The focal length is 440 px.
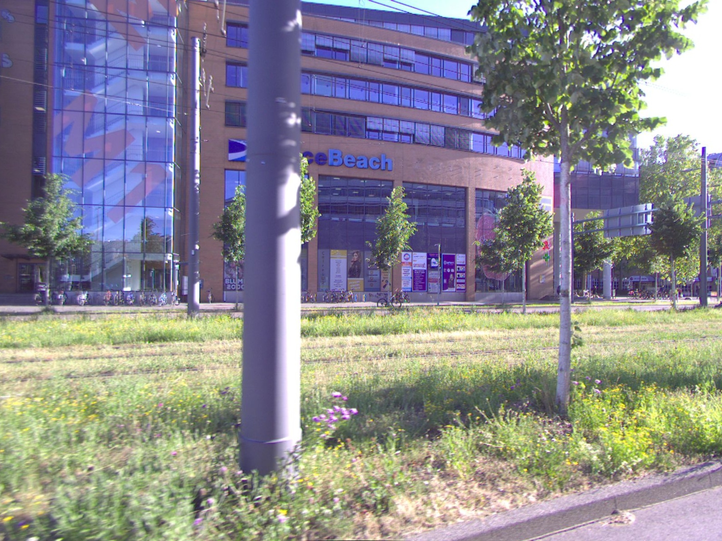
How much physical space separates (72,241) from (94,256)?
9900 millimetres

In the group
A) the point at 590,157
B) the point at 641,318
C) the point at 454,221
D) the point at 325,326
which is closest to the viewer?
the point at 590,157

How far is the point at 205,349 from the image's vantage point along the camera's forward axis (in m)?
9.85

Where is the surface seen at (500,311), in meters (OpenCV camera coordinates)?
(5.73, 1.62, 18.27)

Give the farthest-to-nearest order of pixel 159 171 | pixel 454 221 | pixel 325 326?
pixel 454 221 → pixel 159 171 → pixel 325 326

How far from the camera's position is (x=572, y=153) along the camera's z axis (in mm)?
4533

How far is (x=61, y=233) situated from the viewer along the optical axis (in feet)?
76.6

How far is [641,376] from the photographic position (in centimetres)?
682

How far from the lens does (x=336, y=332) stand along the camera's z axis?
44.2 ft

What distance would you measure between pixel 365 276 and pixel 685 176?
43539 mm

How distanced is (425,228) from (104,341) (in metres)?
32.5

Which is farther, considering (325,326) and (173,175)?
(173,175)

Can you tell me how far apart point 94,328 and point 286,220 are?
11412 mm

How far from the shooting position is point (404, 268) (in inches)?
1578

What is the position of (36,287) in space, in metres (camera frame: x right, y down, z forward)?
(-21.03, 1.05, 28.73)

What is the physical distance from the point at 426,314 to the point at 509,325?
310 centimetres

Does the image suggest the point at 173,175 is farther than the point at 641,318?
Yes

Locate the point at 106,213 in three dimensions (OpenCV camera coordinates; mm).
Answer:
(-17840, -3864, 31066)

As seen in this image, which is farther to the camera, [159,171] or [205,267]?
[205,267]

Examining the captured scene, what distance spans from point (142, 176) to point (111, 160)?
355 cm

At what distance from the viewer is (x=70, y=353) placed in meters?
9.44

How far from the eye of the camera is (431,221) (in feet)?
135

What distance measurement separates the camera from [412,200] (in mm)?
43418
